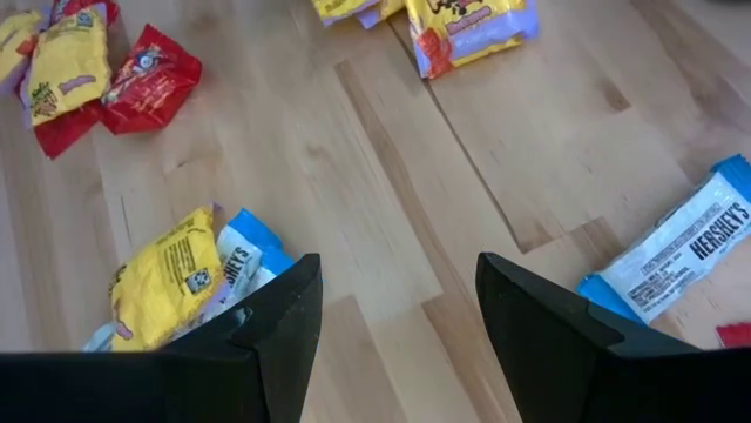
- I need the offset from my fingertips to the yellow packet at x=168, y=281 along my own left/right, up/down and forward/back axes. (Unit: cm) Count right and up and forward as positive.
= [-11.6, -4.7, 7.3]
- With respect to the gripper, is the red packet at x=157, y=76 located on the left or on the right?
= left
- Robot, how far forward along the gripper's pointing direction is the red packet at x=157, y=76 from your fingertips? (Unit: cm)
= 17.1
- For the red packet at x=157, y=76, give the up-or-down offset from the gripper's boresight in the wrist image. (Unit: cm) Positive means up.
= 5.0
